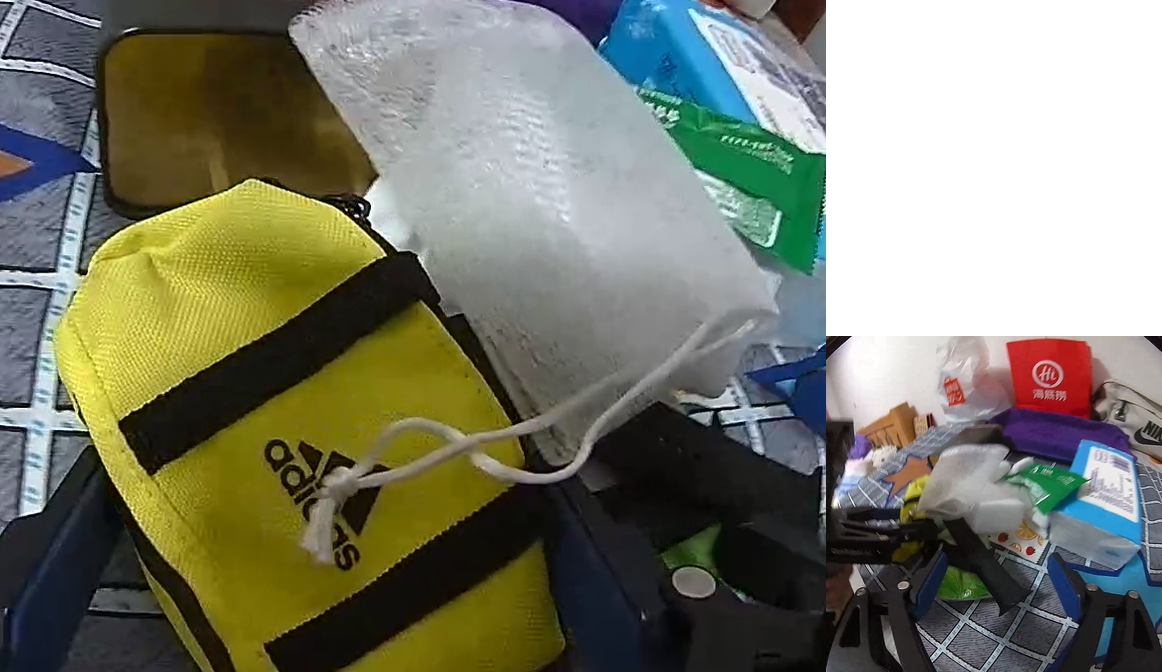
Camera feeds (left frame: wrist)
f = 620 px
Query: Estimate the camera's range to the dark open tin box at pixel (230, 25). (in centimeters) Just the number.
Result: 11.4
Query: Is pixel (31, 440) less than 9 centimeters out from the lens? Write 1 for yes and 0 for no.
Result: 0
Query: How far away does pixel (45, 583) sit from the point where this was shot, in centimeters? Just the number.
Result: 7.1
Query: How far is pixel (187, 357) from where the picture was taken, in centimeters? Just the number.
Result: 10.0
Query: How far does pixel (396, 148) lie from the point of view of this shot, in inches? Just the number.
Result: 4.3
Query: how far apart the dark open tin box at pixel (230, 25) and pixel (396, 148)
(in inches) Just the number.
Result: 1.8
